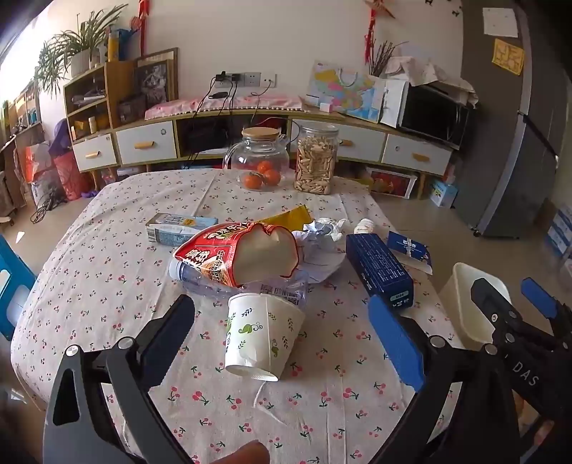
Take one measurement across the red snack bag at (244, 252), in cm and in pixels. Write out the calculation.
Actual size ≈ 11.9 cm
Opposite edges: (187, 264), (295, 242)
Apparent size = sqrt((295 - 187)^2 + (264 - 242)^2) = 110 px
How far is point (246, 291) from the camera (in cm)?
22.9
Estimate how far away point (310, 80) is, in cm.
96.5
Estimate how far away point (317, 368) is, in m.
0.207
